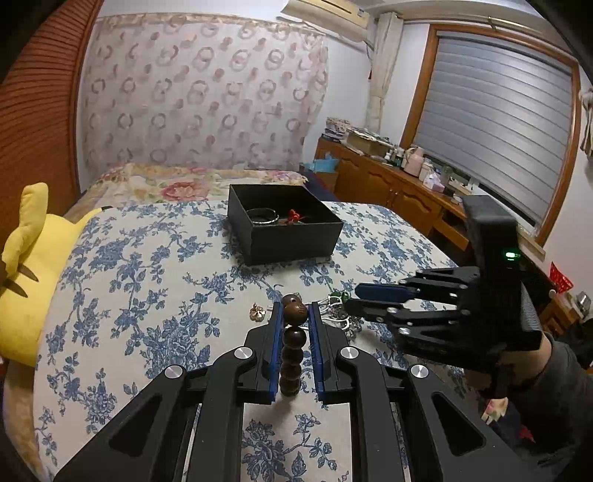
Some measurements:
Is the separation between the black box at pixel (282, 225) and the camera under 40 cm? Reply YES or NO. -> YES.
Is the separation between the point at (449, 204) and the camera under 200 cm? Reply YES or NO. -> YES.
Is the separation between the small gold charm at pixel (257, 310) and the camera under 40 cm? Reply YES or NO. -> YES.
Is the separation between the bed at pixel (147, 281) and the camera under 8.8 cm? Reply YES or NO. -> NO.
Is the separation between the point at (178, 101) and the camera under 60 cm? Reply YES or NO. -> NO.
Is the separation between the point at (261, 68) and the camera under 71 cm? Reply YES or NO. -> NO.
